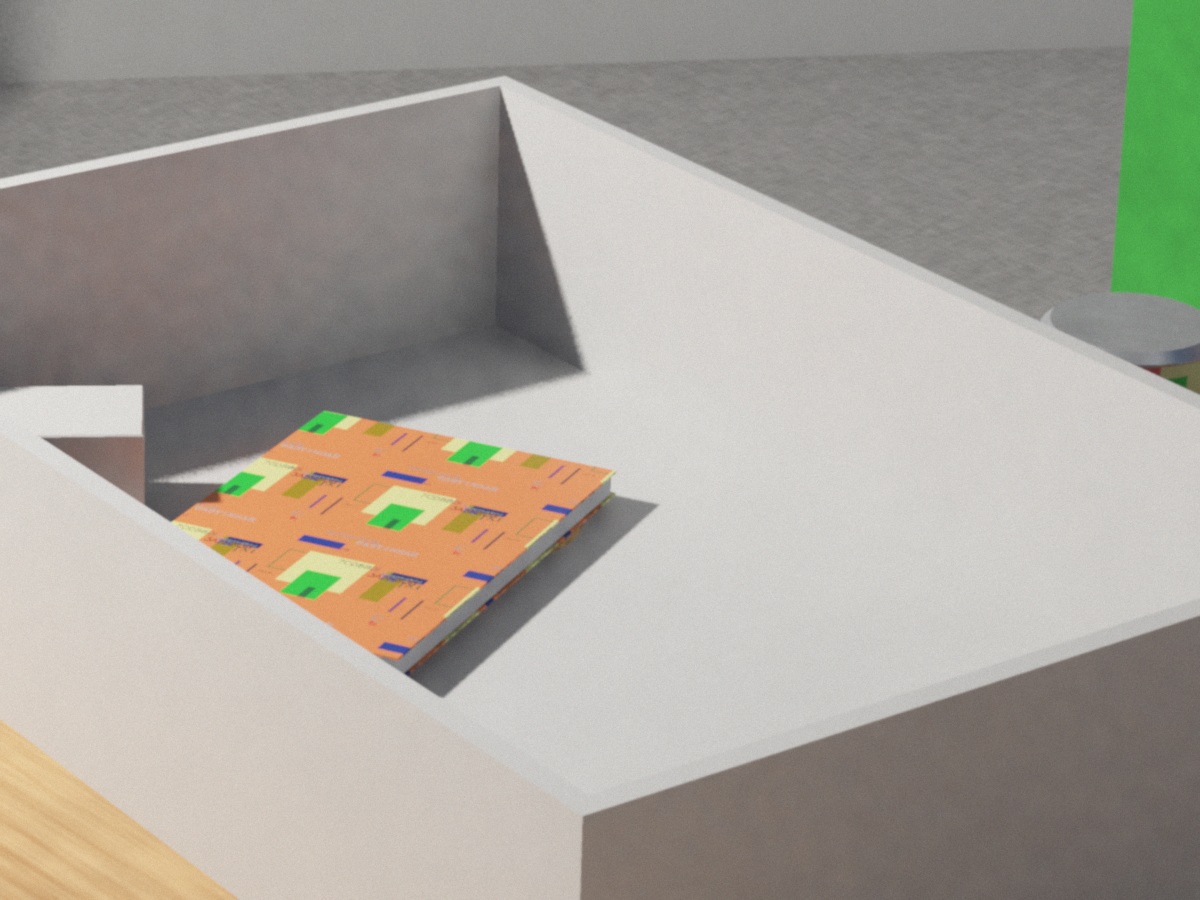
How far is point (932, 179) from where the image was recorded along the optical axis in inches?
190.13

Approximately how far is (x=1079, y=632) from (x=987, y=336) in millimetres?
124

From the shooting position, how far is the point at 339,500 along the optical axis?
1799mm

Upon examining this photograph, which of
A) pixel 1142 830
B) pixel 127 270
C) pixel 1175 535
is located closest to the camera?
pixel 1142 830

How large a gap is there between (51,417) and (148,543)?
0.287m

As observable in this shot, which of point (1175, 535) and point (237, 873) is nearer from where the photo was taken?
point (237, 873)

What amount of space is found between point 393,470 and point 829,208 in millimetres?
2936

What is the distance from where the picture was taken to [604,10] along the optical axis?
515.3cm

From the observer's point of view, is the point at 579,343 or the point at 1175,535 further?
the point at 579,343

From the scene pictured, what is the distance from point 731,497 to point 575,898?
0.522 meters

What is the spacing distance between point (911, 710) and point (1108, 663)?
8.8cm

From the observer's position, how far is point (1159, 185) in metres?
3.442

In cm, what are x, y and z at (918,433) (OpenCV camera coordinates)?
(13.1, -0.7, 178.9)

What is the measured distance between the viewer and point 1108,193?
480.3 cm

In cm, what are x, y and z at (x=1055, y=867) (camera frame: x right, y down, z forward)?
(15.5, 14.2, 147.7)

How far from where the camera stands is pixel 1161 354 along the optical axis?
68.04 inches

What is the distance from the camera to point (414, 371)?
1.971 metres

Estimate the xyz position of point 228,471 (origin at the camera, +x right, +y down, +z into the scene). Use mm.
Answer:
(-159, 9, 1861)

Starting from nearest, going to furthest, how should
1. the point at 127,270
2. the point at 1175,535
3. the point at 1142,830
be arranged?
the point at 1142,830 < the point at 1175,535 < the point at 127,270

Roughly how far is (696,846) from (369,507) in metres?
0.455

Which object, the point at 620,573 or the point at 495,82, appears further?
the point at 495,82

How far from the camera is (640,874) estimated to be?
135.6 cm

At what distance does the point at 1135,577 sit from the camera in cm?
169.9
